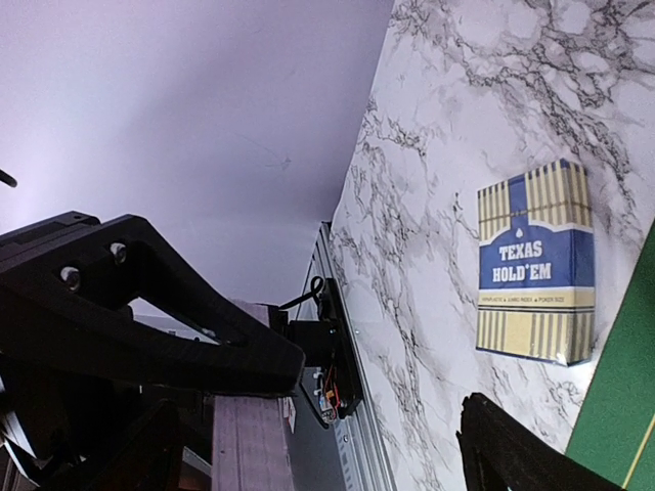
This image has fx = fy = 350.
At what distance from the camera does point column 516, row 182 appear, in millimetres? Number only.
157

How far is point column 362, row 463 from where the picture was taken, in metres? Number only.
0.339

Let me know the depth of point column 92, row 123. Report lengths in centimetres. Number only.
43.4

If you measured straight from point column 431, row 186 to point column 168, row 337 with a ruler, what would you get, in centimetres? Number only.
24.6

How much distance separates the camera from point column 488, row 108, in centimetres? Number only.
20.4

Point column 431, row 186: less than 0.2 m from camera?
No.

